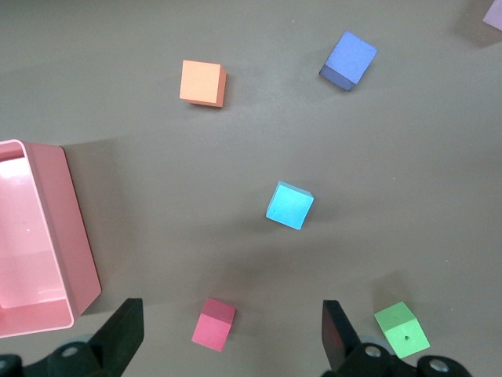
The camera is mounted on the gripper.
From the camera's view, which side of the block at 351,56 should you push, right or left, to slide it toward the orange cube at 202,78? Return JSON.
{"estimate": "right"}
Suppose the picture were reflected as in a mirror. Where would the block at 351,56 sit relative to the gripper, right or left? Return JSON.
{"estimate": "left"}
